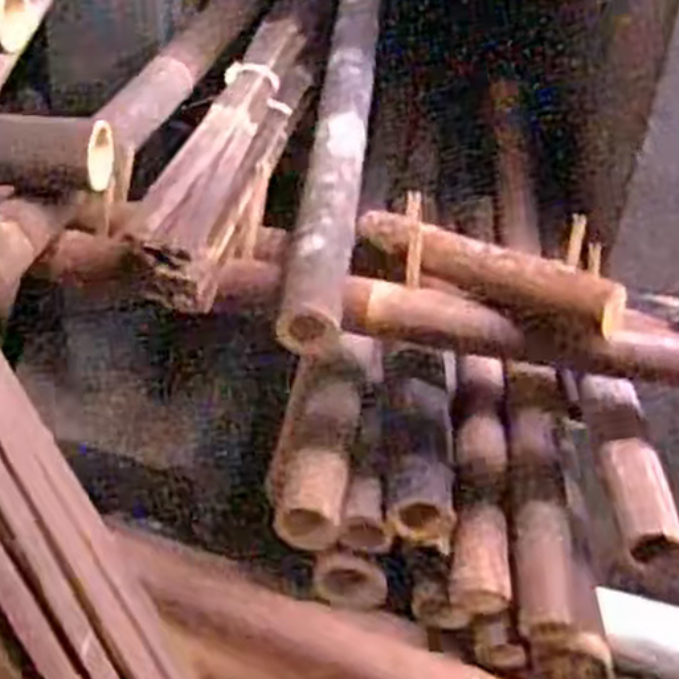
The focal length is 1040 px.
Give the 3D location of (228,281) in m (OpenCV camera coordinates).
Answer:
(-0.123, -0.065, 1.144)

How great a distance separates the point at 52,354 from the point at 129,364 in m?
0.101

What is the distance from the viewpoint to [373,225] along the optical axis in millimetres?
1191

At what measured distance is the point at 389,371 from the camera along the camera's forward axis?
4.595 feet

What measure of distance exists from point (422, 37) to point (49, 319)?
2.418 feet

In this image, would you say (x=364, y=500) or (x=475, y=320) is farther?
(x=364, y=500)

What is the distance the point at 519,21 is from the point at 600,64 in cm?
15.0

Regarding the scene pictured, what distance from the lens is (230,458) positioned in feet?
4.590

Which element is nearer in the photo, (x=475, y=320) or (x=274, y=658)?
(x=475, y=320)

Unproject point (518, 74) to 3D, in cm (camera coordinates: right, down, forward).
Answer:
(26.1, -39.0, 152.8)

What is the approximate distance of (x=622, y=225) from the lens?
4.510ft

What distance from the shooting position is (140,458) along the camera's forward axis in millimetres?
1383

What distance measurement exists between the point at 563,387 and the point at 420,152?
1.551ft

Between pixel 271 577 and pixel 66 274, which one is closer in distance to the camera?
pixel 66 274

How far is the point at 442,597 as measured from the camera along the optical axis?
1.309 m

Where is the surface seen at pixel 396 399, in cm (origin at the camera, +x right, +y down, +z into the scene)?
(6.9, 7.0, 137.3)

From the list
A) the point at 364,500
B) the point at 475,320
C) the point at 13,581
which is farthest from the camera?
the point at 364,500

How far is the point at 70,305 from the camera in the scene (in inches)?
52.15

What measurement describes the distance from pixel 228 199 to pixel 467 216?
1.746 ft

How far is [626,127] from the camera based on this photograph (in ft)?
4.412

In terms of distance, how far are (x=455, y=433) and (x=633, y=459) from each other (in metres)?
0.263

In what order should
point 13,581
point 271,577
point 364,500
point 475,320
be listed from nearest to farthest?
point 13,581 < point 475,320 < point 364,500 < point 271,577

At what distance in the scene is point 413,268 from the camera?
116.3 cm
